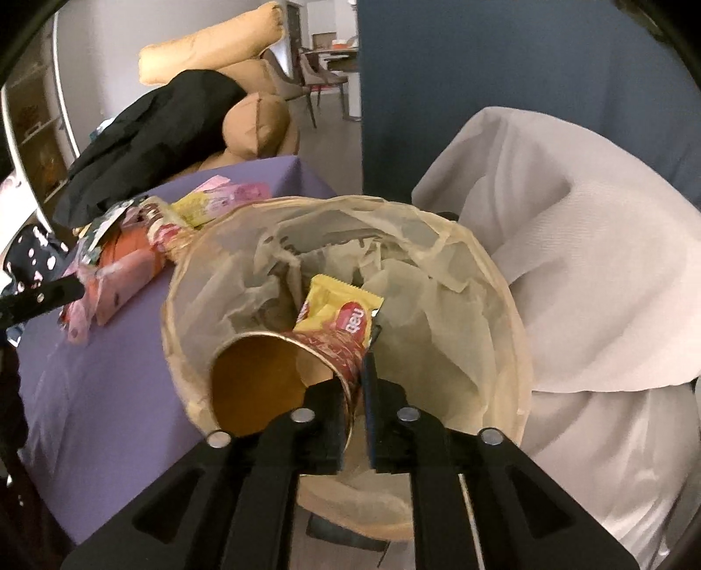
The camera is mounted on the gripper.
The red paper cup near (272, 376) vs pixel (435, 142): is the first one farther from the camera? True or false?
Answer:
false
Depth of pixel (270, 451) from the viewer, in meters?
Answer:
0.060 meters
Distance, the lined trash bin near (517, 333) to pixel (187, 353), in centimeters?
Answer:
20.4 centimeters
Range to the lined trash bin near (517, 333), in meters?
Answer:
0.140 meters
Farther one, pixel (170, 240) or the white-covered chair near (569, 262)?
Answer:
pixel (170, 240)
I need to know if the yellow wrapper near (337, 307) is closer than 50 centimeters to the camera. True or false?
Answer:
true
